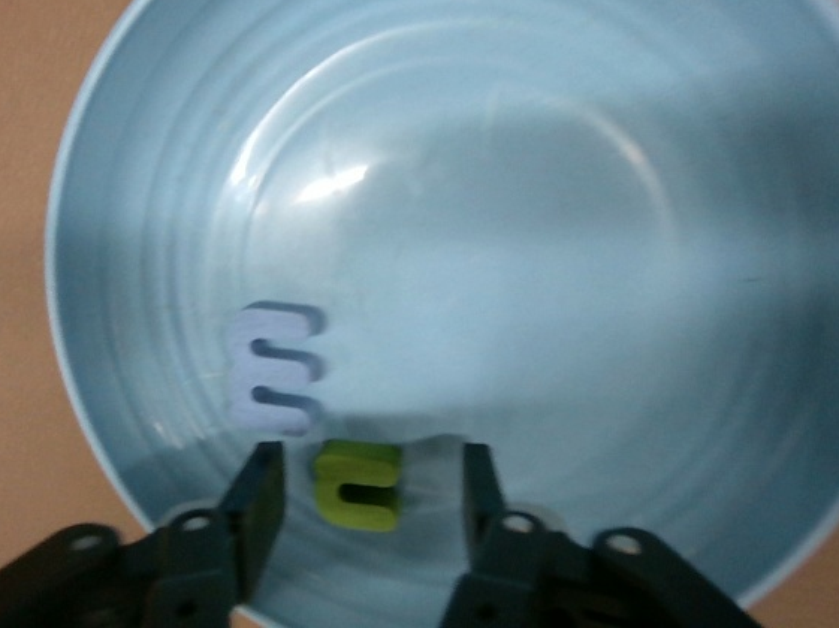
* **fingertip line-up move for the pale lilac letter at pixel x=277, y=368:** 2.5 cm to the left, 3.7 cm up
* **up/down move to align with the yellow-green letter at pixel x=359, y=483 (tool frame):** 0.2 cm up
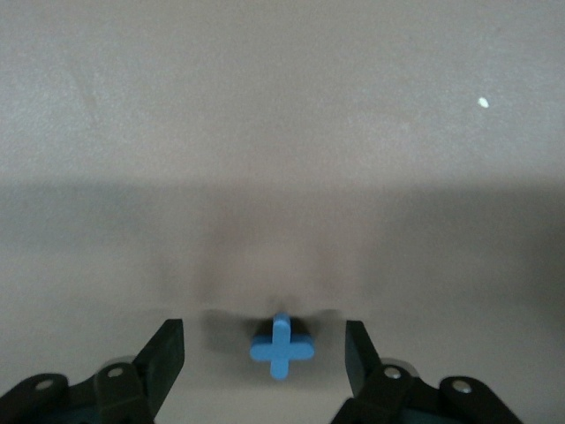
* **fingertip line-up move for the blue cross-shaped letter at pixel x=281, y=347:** 0.8 cm to the right, 0.0 cm down
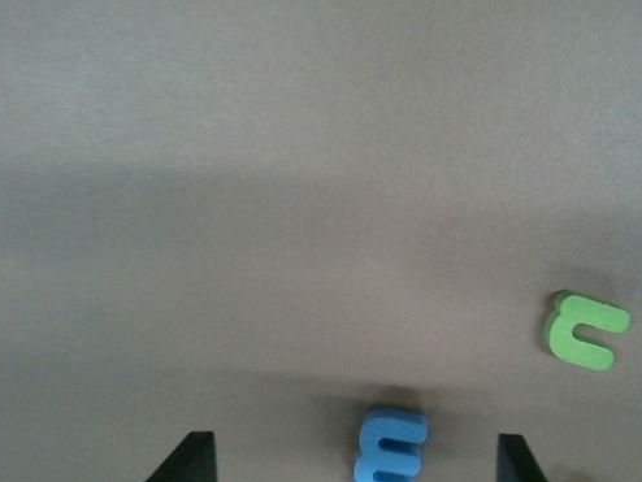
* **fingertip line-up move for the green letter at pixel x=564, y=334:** 7.0 cm to the right, 4.1 cm up
